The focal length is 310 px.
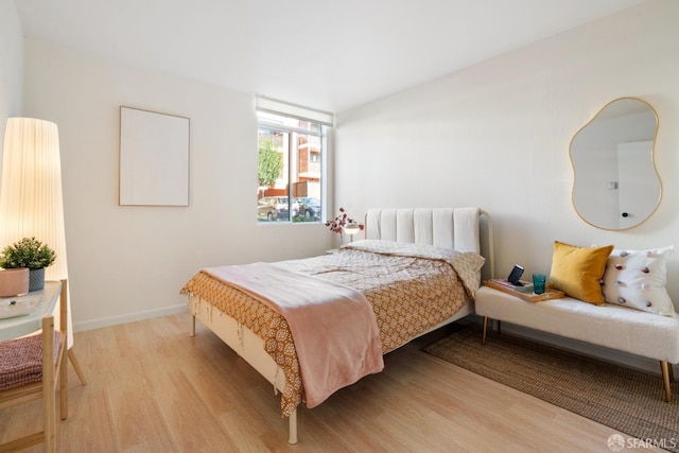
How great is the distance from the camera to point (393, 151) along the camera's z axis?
3.97 metres

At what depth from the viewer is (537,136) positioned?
9.06 ft

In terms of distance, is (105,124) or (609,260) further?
(105,124)

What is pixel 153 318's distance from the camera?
3260mm

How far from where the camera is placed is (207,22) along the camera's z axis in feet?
8.03

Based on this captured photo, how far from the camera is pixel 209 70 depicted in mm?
3264

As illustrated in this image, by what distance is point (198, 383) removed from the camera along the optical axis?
6.70 ft

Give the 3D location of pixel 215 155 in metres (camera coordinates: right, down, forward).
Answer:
(-1.47, -0.84, 3.68)

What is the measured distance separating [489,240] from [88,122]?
13.1 feet

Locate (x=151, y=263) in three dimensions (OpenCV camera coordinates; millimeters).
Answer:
(-1992, 393, 3281)

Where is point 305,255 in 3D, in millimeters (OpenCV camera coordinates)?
(-501, 416, 4504)

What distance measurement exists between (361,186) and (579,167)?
2496 millimetres

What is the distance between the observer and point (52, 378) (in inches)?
45.9

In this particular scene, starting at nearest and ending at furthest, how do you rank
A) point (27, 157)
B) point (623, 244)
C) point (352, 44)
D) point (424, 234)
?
point (27, 157), point (623, 244), point (352, 44), point (424, 234)

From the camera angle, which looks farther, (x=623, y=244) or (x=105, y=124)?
(x=105, y=124)

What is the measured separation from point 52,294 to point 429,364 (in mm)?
2339

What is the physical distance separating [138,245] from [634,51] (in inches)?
181

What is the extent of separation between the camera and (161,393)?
194 centimetres

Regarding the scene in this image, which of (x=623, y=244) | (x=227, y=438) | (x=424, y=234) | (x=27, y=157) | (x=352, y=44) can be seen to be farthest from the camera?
(x=424, y=234)

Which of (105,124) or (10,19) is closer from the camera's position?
(10,19)

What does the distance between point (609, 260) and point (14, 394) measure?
3.36m

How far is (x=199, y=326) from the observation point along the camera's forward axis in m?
3.08

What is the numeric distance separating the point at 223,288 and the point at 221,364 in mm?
572
